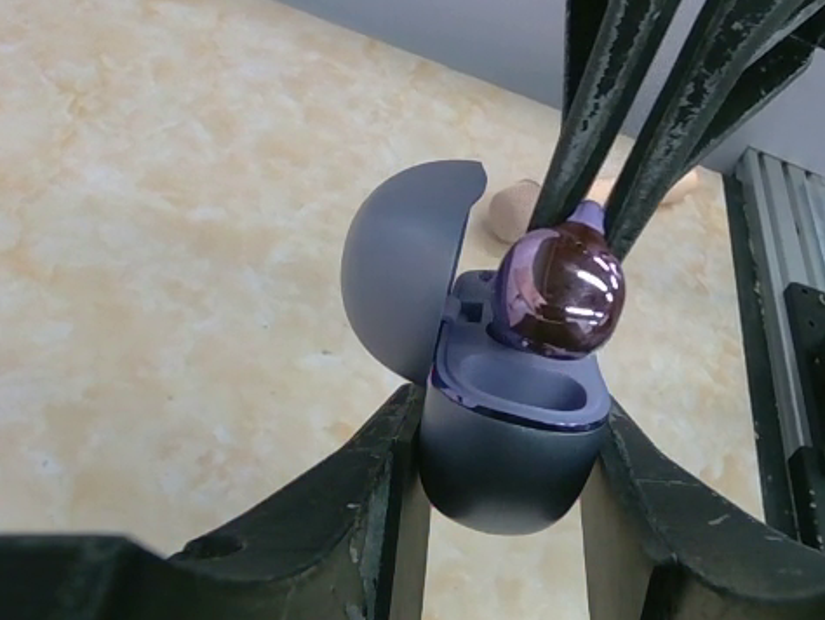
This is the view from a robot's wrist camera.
<question>Can you tell whether the shiny purple earbud at <559, 277> is broader than 0.81 cm? Write 1 for yes and 0 for no.</question>
<answer>1</answer>
